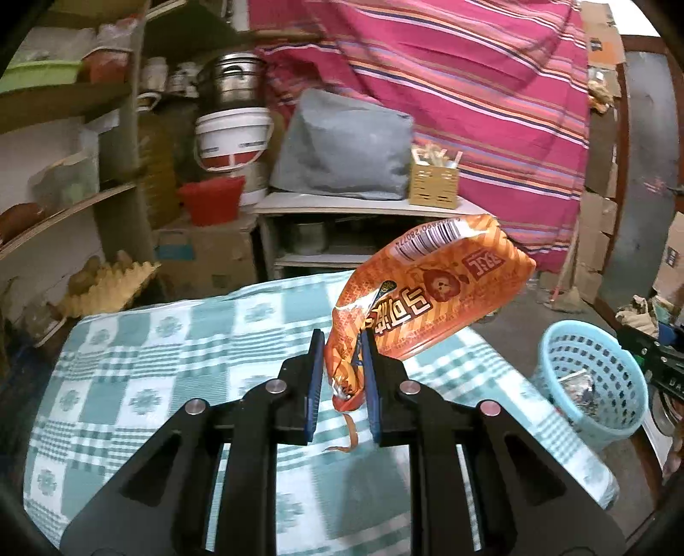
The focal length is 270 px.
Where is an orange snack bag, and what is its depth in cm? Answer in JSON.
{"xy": [438, 279], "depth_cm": 12.2}
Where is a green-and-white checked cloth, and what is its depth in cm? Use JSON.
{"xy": [127, 369], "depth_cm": 27.1}
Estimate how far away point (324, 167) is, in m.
0.828
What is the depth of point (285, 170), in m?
0.911
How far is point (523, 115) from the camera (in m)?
0.893
